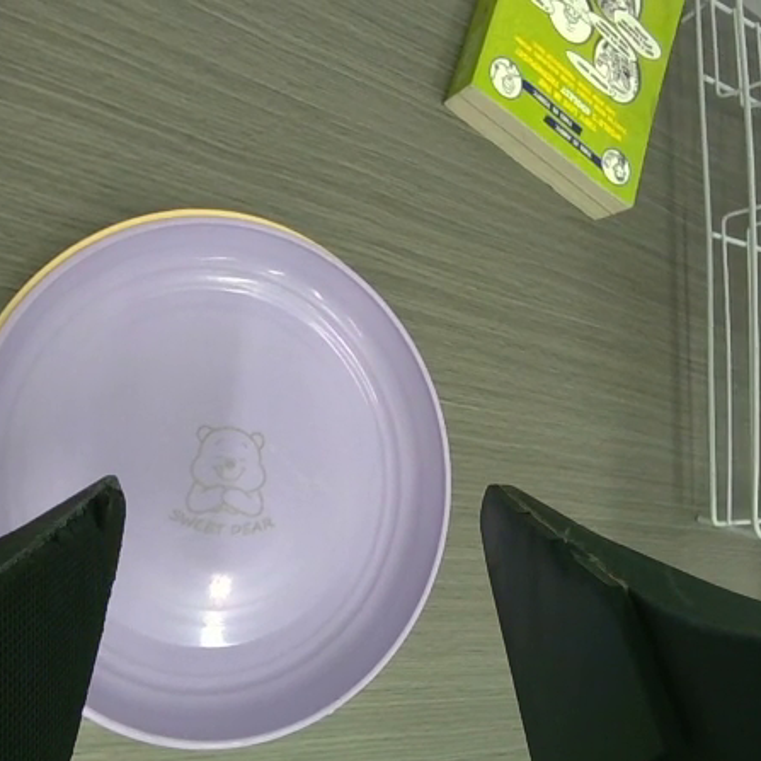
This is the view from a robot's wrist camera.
> If the green-white booklet must end up exactly halfway across the photo, which way does it travel, right or left? Return JSON.
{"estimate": "left"}
> If the green-white booklet were pushed a little toward the left edge of the frame, would it get farther from the centre? Return JSON.
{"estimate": "no"}
